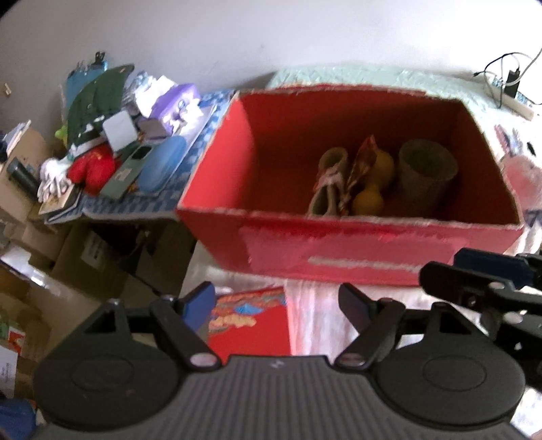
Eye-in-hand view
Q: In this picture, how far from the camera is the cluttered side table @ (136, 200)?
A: About 44.4 cm.
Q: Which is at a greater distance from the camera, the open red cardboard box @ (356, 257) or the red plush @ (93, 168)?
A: Looks like the red plush.
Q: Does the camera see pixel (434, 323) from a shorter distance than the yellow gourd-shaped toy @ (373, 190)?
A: Yes.
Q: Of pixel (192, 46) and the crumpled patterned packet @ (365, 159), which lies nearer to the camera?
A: That's the crumpled patterned packet @ (365, 159).
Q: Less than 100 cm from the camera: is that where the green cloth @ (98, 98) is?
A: Yes.
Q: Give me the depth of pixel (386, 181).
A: It's about 29.2 cm away.
